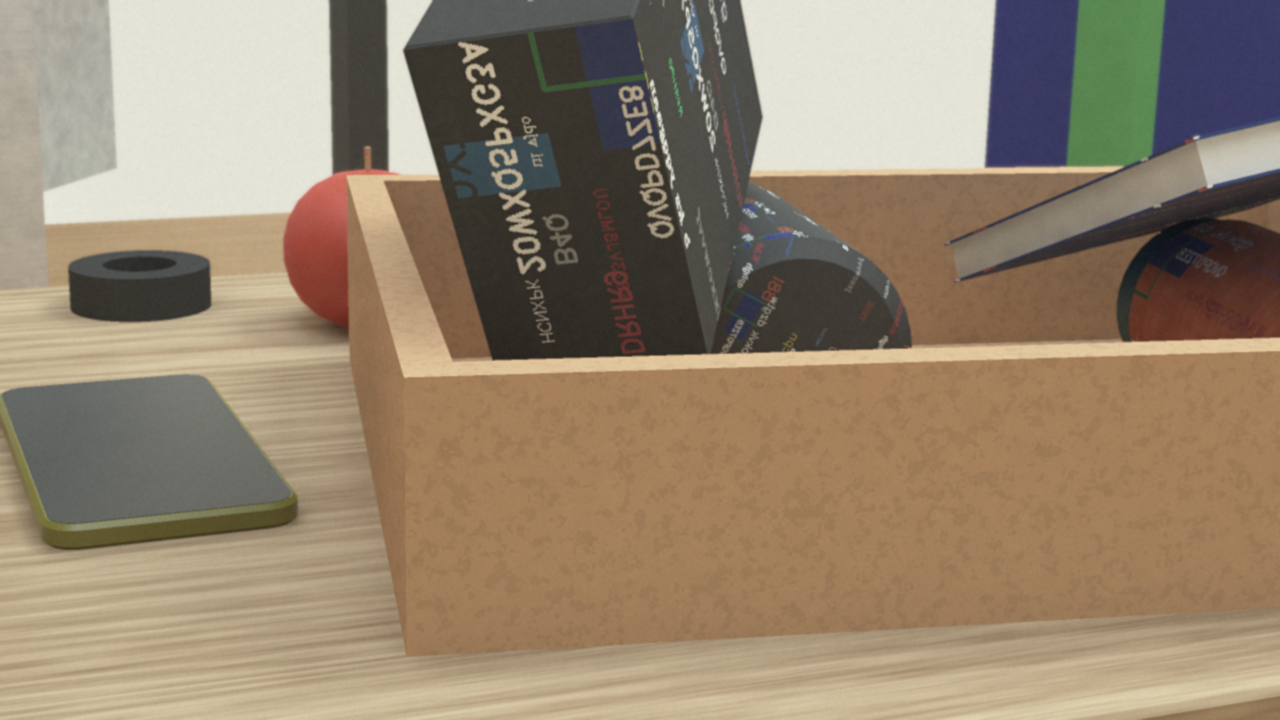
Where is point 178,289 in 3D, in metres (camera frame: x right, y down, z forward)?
(-0.199, -0.030, 0.856)

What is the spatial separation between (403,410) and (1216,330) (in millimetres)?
308

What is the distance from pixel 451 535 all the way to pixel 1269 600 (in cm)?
23.2

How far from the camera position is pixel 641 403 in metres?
0.508

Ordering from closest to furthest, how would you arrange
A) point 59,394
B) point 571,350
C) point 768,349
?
point 571,350 < point 768,349 < point 59,394

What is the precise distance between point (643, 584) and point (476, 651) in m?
0.047

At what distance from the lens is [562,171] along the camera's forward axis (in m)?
0.554

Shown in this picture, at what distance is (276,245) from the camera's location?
15.718ft

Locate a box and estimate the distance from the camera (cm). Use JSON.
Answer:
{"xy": [591, 165], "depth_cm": 55.2}

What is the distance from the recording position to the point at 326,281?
816 millimetres

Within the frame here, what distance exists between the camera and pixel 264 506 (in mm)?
602

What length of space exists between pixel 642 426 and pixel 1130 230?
0.916 ft

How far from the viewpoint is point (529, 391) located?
0.502 metres

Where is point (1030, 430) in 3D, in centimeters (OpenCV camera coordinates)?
(10.4, 1.9, 53.1)

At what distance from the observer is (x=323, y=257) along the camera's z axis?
2.668ft

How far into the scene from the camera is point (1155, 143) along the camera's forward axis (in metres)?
3.606

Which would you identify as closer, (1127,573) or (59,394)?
(1127,573)
